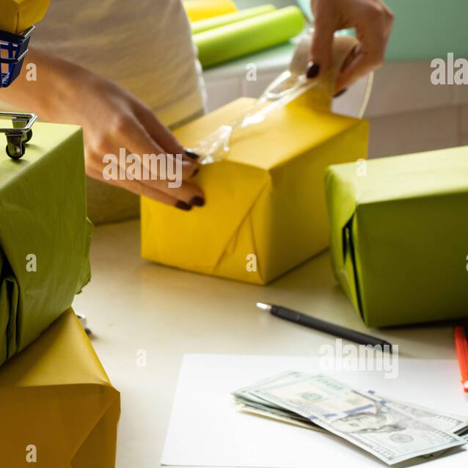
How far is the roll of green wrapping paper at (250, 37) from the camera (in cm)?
220.1
